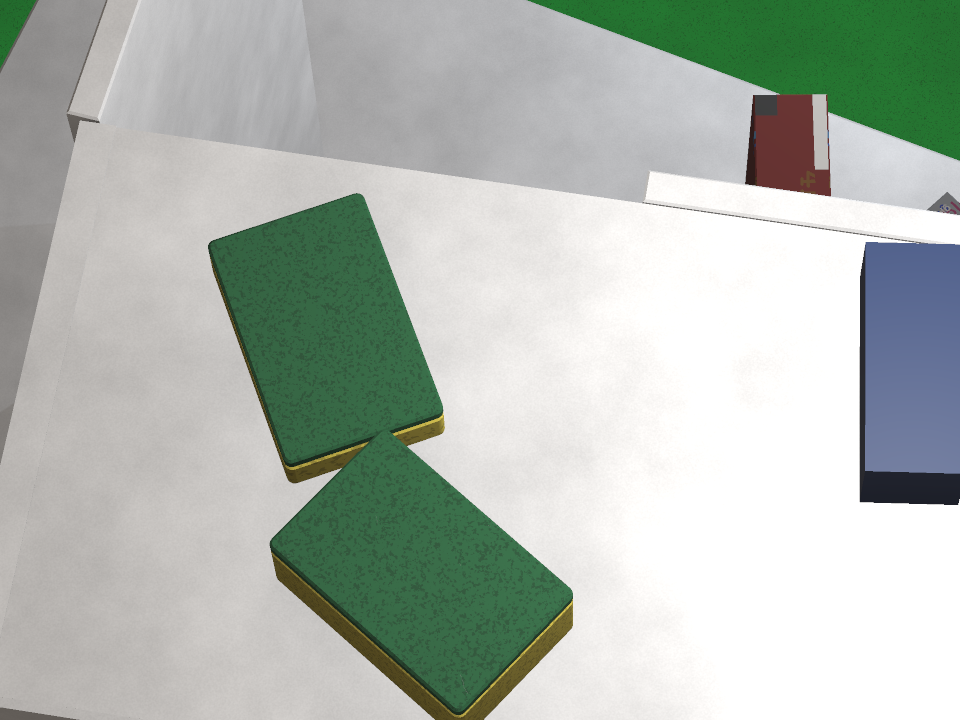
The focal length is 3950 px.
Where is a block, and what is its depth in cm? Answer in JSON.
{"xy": [910, 374], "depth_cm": 149.0}
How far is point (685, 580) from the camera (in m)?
1.497
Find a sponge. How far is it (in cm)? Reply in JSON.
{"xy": [422, 582], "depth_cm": 145.9}
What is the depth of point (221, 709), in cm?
148.2
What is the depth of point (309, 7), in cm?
220.7
